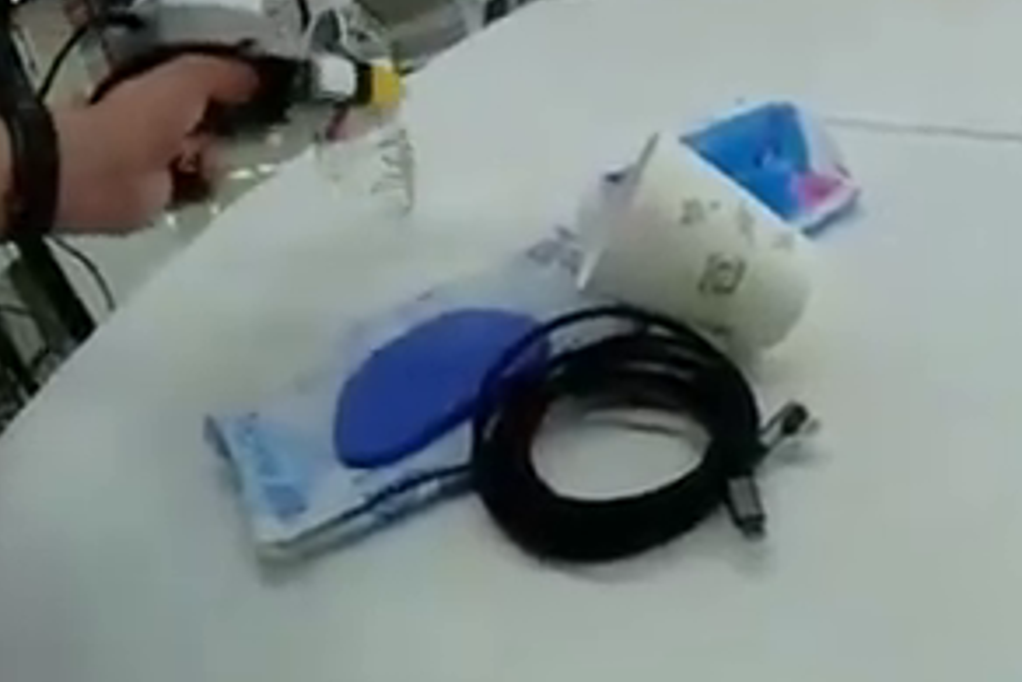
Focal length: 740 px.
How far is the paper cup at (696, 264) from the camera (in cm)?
28.8
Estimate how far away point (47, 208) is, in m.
0.240
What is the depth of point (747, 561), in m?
0.240
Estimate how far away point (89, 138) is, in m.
0.245
